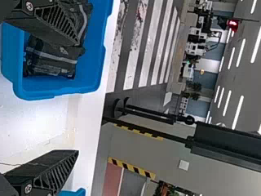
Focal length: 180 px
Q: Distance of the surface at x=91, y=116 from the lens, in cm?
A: 64.0 cm
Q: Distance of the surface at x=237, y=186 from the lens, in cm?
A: 220.1 cm
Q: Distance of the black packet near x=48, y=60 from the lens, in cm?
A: 35.6 cm
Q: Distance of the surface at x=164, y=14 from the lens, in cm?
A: 402.1 cm
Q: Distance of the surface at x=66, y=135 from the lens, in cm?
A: 53.2 cm
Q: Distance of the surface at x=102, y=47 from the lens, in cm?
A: 46.3 cm
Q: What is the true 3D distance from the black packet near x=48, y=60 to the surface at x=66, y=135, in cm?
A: 25.4 cm
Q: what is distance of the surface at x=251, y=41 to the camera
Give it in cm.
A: 627.1 cm
